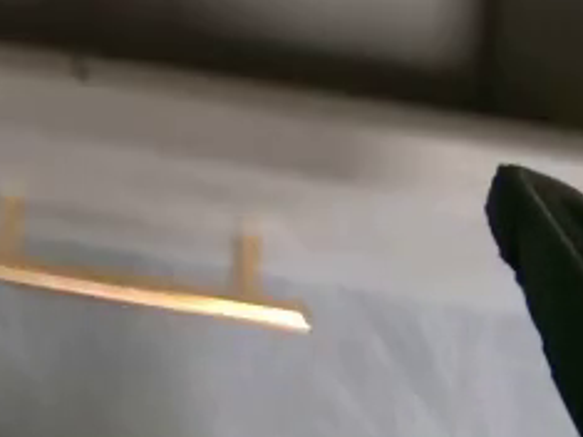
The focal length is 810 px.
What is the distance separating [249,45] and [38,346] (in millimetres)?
384

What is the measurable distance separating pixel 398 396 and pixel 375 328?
0.193 ft

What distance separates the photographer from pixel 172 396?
2.251ft

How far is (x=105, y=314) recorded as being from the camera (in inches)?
26.88

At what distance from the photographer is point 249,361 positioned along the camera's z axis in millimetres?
700

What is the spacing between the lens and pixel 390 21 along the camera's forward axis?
409mm

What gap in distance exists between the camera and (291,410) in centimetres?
70.3

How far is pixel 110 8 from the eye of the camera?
38.7 cm

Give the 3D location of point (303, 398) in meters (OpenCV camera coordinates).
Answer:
(0.008, 0.152, 0.707)

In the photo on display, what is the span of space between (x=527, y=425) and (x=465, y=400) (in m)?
0.056

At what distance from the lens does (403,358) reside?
2.382ft

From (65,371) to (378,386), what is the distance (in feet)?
0.870

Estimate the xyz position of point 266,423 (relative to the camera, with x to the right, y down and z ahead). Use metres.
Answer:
(-0.023, 0.173, 0.699)

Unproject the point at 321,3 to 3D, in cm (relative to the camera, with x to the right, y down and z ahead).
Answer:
(1.3, -10.5, 40.6)

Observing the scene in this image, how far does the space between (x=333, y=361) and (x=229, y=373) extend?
89 millimetres

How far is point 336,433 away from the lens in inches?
27.91

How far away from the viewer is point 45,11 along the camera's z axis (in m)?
0.381
